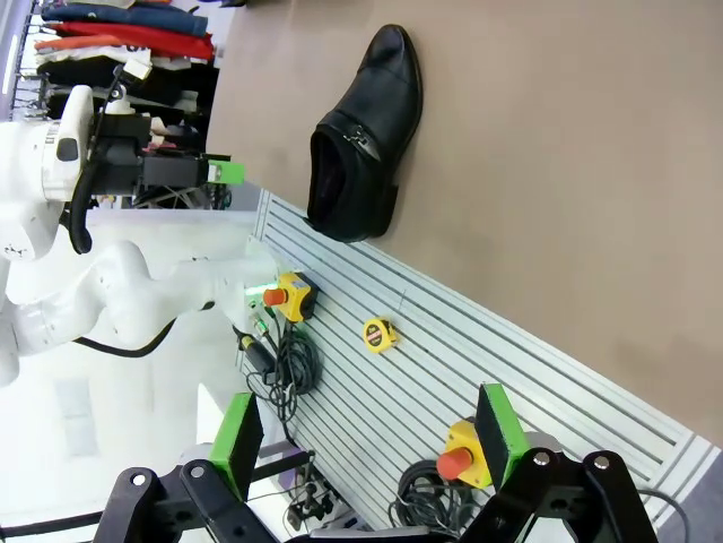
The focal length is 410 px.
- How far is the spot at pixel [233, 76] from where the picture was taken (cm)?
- It's 81.3 cm away.
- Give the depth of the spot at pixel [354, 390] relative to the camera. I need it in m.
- Somewhere near 0.791 m.
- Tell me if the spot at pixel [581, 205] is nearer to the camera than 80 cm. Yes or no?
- Yes
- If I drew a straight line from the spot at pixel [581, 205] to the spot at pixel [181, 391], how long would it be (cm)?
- Around 234.1 cm, point to point.
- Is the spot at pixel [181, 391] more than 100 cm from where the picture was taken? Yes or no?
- Yes
